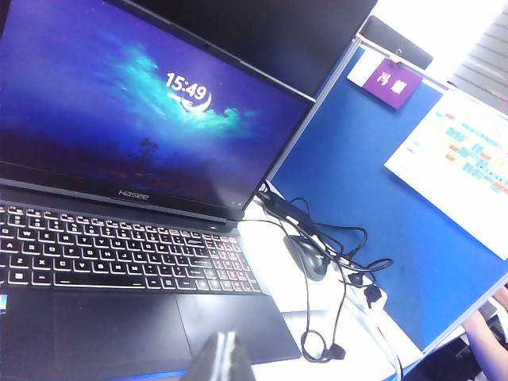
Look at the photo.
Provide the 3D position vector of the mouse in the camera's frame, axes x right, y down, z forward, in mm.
(75, 104, 638)
